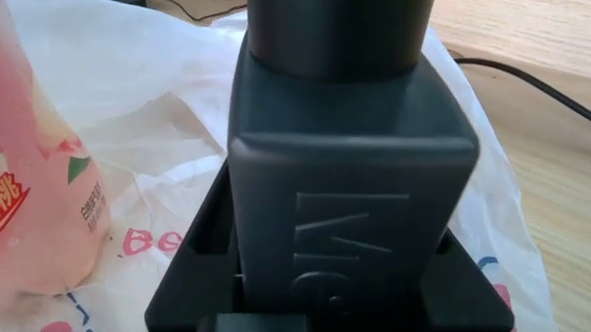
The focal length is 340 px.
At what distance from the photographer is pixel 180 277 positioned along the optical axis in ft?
0.242

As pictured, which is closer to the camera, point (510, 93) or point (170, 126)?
point (170, 126)

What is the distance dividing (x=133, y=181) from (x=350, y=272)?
0.506 ft

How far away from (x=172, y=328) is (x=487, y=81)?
1.079 ft

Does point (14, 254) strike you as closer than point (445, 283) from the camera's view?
No

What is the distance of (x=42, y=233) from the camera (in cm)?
11.6

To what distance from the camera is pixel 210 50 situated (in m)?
0.205

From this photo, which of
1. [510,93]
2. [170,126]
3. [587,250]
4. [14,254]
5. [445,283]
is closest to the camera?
[445,283]

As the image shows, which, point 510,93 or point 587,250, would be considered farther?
point 510,93

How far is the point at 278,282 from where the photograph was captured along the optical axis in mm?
69

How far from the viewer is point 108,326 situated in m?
0.131

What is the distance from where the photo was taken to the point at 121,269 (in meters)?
0.148

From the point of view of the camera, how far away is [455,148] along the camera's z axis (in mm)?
50

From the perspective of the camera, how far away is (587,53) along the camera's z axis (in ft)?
0.998

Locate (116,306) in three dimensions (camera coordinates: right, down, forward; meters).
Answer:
(-0.073, 0.058, 0.136)

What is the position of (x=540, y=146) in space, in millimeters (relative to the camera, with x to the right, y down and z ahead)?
(168, -13, 238)

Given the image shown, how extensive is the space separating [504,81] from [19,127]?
34.6cm

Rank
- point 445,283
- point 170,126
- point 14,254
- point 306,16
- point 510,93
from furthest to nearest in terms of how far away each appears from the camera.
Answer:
point 510,93 > point 170,126 > point 14,254 > point 445,283 > point 306,16

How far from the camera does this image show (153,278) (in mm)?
146

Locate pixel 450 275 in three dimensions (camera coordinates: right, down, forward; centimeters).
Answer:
(3.5, 2.5, 7.7)

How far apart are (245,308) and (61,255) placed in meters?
0.095

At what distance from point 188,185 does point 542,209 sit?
0.651 ft

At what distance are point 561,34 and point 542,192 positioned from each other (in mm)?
190
